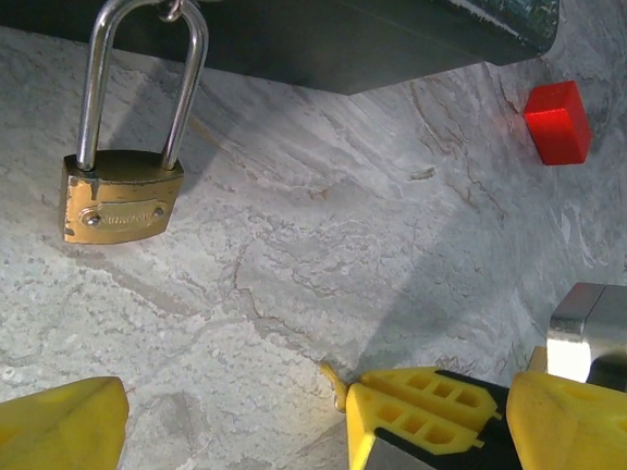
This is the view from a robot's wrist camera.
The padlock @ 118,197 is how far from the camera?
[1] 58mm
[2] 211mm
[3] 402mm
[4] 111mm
4
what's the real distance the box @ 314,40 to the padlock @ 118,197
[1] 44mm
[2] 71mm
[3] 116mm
2
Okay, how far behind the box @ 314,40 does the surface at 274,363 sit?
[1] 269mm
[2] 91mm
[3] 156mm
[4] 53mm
4
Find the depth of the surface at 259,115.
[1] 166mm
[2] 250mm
1
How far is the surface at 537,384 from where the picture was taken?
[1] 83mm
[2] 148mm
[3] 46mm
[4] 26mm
1
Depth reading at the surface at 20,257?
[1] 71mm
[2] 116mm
2
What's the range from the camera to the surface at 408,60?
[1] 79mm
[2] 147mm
2
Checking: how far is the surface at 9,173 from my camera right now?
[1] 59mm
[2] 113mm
2
